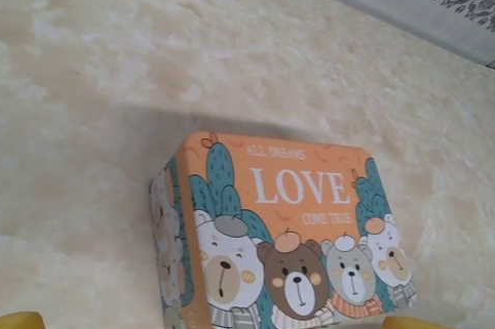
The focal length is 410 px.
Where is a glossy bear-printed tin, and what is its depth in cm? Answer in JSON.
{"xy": [278, 237], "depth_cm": 25.7}
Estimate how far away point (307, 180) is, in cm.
28.7
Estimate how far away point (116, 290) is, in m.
0.270
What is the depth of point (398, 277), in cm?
29.4
